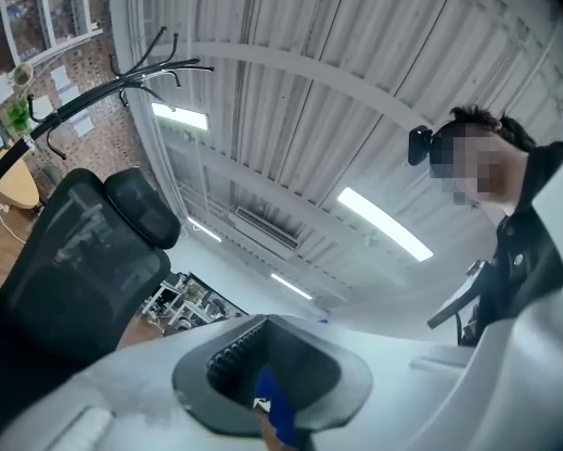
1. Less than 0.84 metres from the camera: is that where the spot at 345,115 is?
no
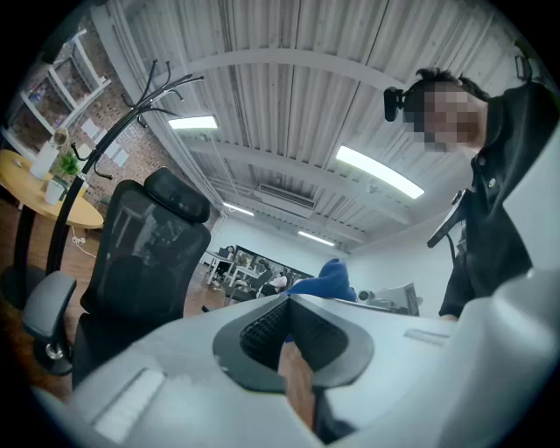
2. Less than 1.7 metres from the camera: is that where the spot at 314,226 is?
no
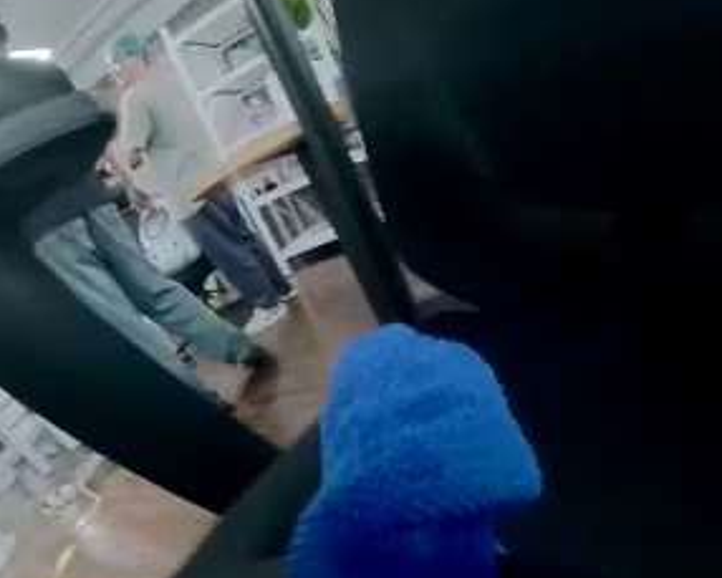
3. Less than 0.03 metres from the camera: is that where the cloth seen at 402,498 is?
no
